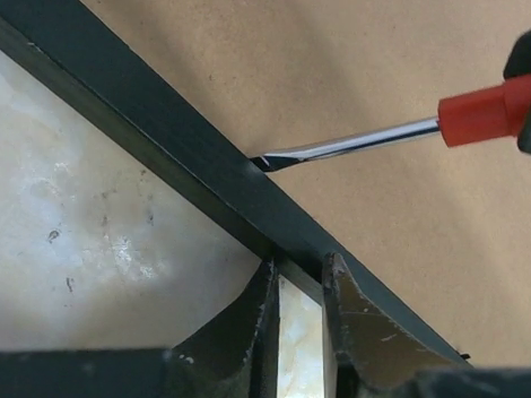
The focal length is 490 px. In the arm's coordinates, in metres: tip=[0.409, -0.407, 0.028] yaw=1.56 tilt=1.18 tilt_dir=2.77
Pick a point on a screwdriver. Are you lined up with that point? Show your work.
Screwdriver: at (481, 115)
Where the gripper would land if lowered vertically: (297, 267)
Gap right in the image ≈ 0.000 m
Gap up in the image ≈ 0.032 m
Image right, in the arm's axes = (cos(yaw), sin(yaw)) = (cos(1.56), sin(1.56)) = (0.011, 1.000)
Image up, in the arm's axes = (-sin(yaw), cos(yaw)) = (-1.000, 0.011)
Move = gap right × image right + gap up × image up = 0.000 × (0.011, 1.000) + 0.032 × (-1.000, 0.011) = (-0.032, 0.000) m
New position = tip + move = (0.409, -0.407) + (-0.032, 0.000) = (0.377, -0.407) m
Distance to move = √((-0.032)² + 0.000²) = 0.032 m
Lined up (within 0.02 m)? 0.032 ≥ 0.02, so no
